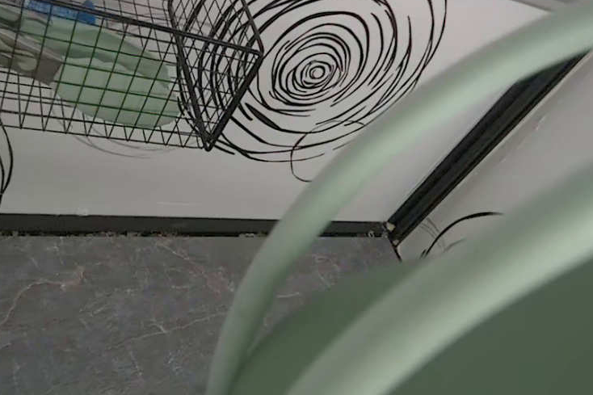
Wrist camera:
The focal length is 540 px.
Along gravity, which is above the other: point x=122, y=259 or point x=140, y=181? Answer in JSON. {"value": "point x=140, y=181"}
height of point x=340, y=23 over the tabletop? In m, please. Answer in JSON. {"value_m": 0.302}
